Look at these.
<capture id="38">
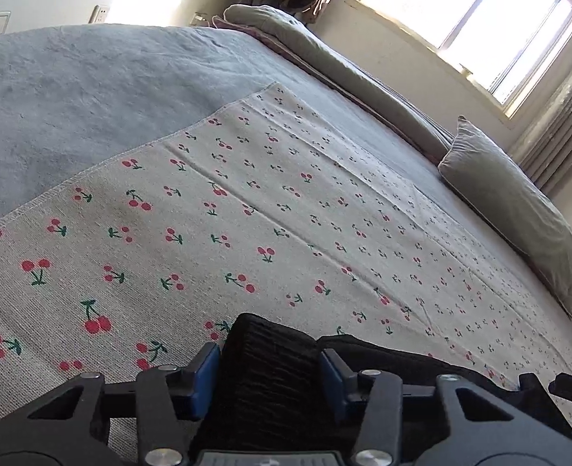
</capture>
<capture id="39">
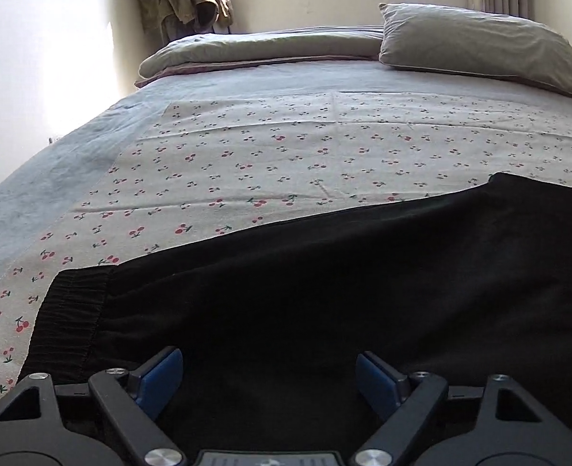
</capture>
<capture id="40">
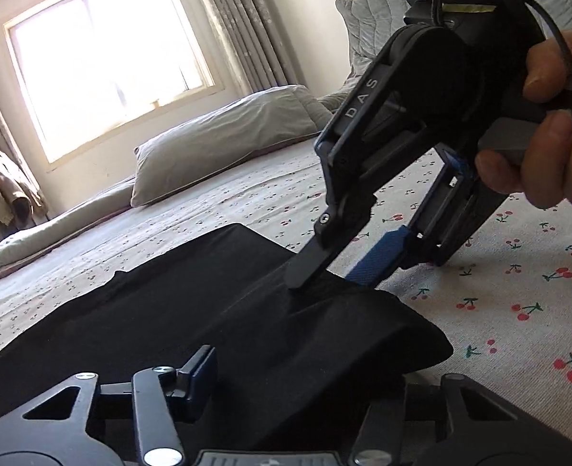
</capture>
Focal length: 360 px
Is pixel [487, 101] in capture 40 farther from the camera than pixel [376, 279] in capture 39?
no
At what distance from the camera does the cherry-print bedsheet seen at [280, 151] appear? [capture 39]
41.1 centimeters
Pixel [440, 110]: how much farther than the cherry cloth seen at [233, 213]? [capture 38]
200.8 centimeters
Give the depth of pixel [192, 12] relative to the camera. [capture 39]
182.0 centimeters
